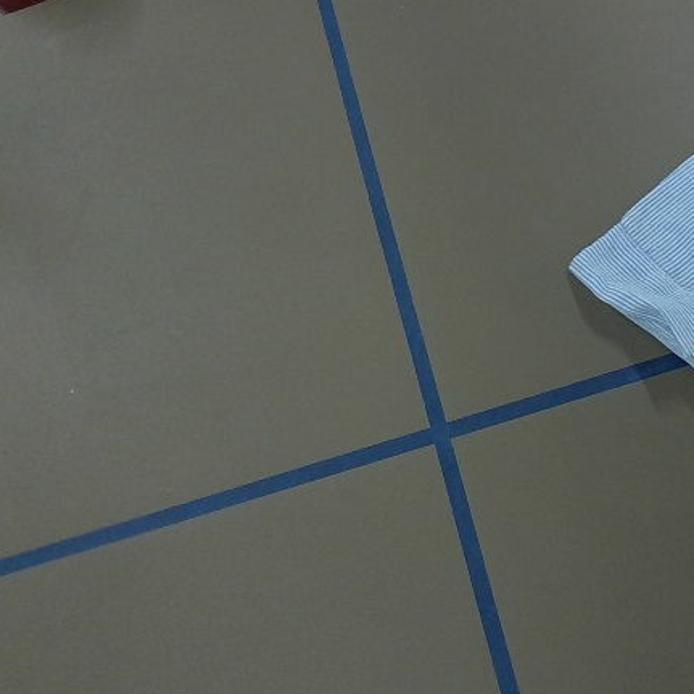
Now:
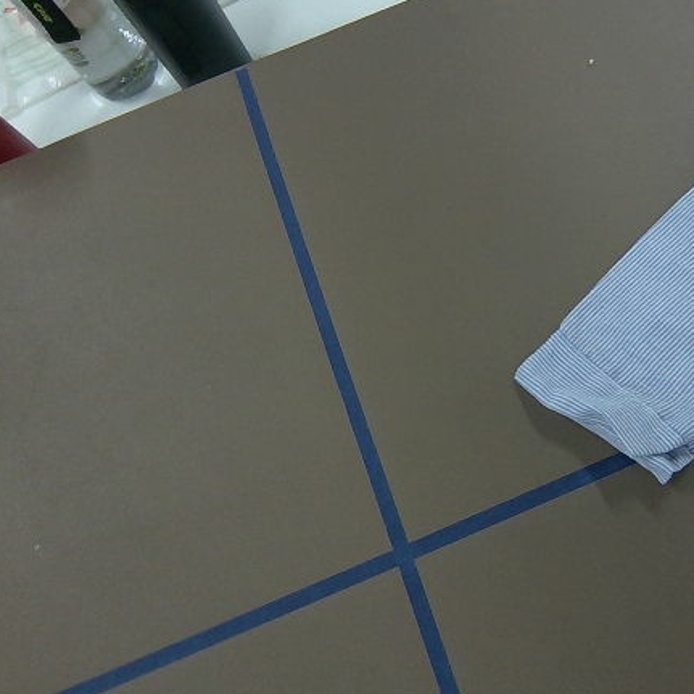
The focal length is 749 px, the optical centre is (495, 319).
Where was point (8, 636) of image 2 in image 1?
[39, 475]
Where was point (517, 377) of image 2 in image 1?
[572, 267]
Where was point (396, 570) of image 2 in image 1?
[432, 448]
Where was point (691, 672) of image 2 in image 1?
out of view
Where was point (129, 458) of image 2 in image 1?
[168, 312]
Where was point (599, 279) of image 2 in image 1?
[667, 174]
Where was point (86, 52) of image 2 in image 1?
out of view
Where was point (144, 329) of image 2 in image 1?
[188, 183]
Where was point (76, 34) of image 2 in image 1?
out of view
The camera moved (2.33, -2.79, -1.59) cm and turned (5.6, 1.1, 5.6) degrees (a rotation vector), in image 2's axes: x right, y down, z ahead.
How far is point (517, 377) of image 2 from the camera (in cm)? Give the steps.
In image 1: (572, 267)
Lens distortion: small
With the camera's turn undone = (572, 267) rotated by (-5.6, -1.1, -5.6) degrees = (555, 334)
Disparity in y = 334 − 377 = -43 px
Pixels from centre = 334 − 319 = 15 px
Depth = (focal length × move down − pixels from centre × move ahead) / disparity = (749 × (-2.79) − 15 × (-1.59)) / (-43) = (-2089.71 − (-23.85)) / (-43) = -2065.86 / (-43) = 48.0 cm
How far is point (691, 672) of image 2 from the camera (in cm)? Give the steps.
In image 1: out of view, so can't triangulate
Estimated depth ≈ 41.1 cm
